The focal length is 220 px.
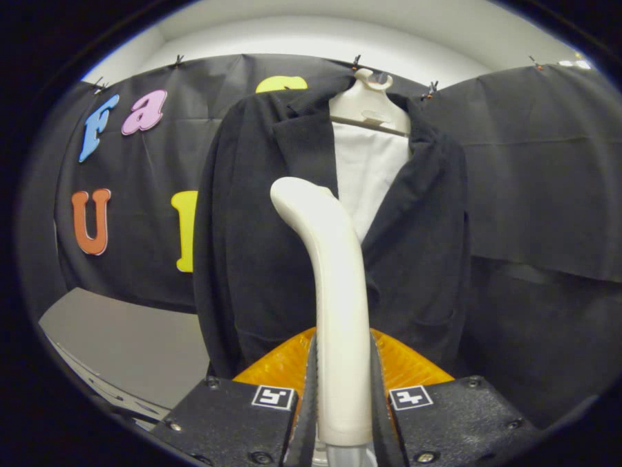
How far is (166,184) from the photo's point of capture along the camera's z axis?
59.5cm

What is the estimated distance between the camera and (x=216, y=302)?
28.0 centimetres

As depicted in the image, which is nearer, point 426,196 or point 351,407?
point 351,407

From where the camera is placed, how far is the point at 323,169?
0.793 feet

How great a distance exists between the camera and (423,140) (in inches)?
10.06

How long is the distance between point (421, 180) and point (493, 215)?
40.5 centimetres

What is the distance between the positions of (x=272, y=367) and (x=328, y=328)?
1.47 inches

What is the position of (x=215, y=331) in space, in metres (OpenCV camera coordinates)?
(-0.149, 0.163, 0.280)

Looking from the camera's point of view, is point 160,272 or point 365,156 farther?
point 160,272

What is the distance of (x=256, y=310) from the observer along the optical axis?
252mm

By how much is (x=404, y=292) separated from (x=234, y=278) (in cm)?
21.9

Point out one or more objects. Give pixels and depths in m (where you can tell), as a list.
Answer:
- white hanger (371, 102)
- garment steamer (332, 279): 0.115 m
- black cloth wall (557, 196)
- black jacket (259, 231): 0.251 m

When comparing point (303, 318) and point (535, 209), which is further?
point (535, 209)

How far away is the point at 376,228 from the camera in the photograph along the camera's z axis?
24.6 centimetres

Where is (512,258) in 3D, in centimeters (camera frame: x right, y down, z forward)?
(50.3, 6.9, 38.6)

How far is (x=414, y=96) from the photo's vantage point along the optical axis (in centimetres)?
72.0

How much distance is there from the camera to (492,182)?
45.2cm

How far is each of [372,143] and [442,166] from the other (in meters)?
0.111
